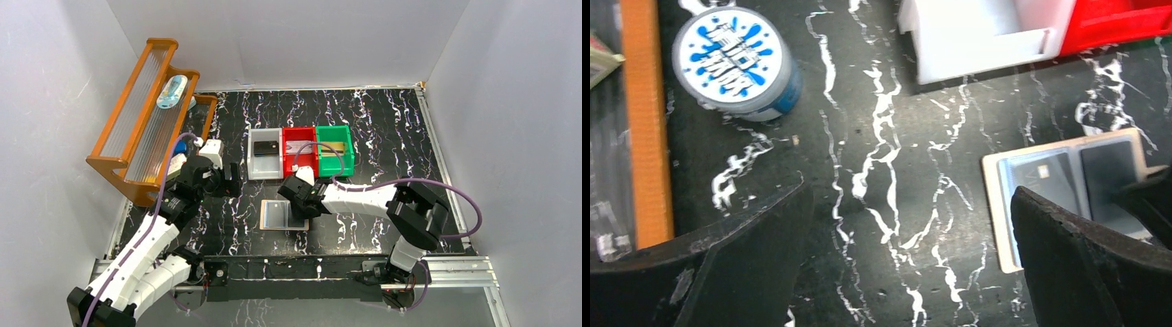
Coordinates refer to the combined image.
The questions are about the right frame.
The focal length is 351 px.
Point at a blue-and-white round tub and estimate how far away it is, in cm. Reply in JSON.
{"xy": [733, 60], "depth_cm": 21.3}
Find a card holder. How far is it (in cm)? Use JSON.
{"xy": [1043, 173], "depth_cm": 31.3}
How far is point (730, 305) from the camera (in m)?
0.08
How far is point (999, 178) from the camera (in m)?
0.31
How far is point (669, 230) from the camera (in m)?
0.25
